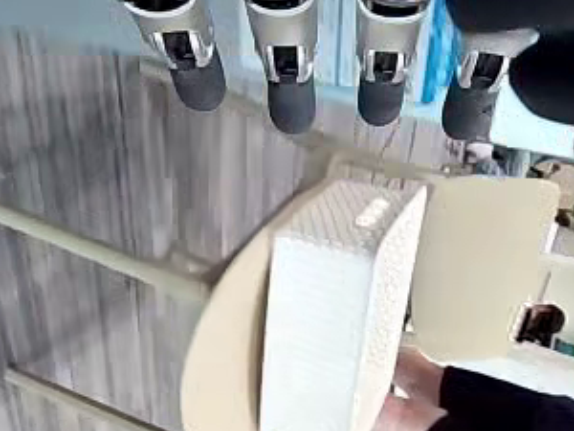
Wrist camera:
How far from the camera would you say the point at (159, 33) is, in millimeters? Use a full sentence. From the viewpoint of this photo, the point at (159, 33) is 151 millimeters away.
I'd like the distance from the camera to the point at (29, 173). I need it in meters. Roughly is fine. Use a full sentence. In camera coordinates, the point at (29, 173) has a depth of 0.99 meters.
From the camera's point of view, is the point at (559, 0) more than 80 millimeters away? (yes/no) No
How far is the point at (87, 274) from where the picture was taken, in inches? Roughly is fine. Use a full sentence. The range from the camera to the point at (87, 274) is 44 inches.
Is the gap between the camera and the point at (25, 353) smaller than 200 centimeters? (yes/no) Yes
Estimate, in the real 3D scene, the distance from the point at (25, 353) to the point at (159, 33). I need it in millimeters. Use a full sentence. As the crow flies, the point at (25, 353) to the point at (159, 33) is 1048 millimeters.
